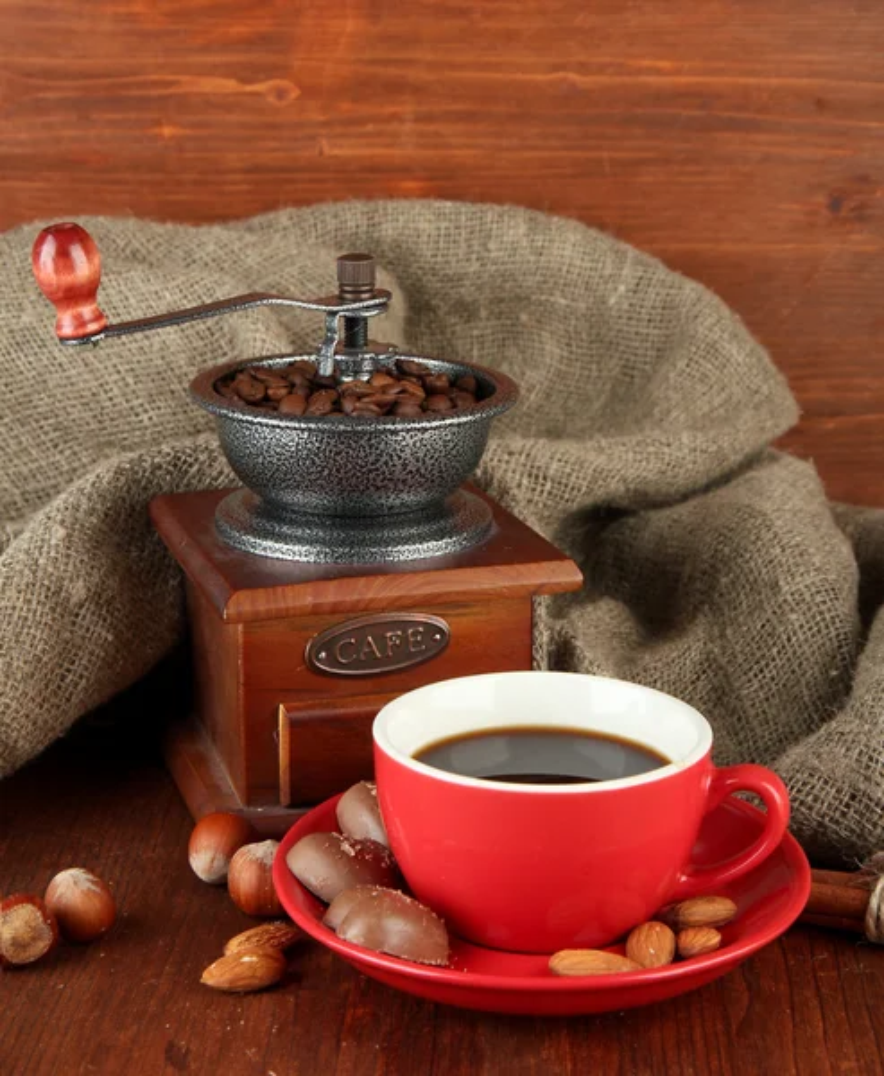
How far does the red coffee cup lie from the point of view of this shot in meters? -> Looks like 0.674 meters.
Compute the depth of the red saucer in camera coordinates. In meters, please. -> That's 0.687 meters.
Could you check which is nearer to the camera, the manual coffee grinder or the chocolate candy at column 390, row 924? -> The chocolate candy is nearer.
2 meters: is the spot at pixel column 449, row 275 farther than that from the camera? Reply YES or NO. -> NO.
